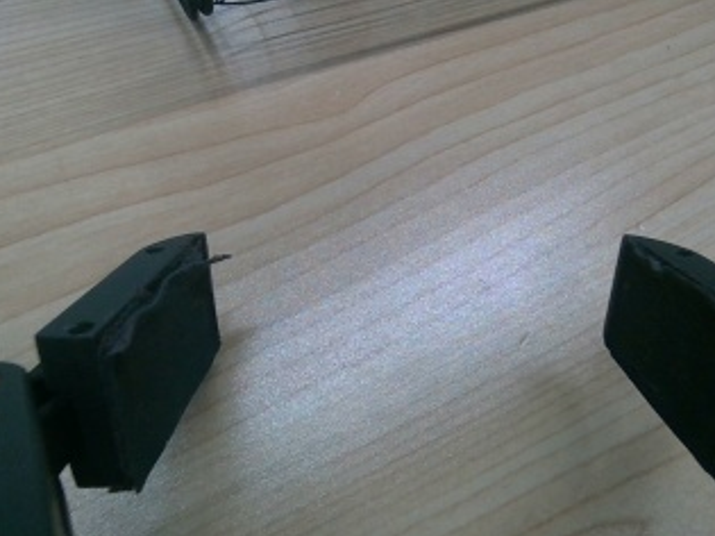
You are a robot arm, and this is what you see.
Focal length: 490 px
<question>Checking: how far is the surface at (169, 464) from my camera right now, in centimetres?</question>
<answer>9.9</answer>
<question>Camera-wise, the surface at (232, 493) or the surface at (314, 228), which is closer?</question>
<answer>surface at (232, 493)</answer>
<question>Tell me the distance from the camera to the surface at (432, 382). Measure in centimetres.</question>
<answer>10.8</answer>
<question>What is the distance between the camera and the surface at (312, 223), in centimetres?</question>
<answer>12.6</answer>
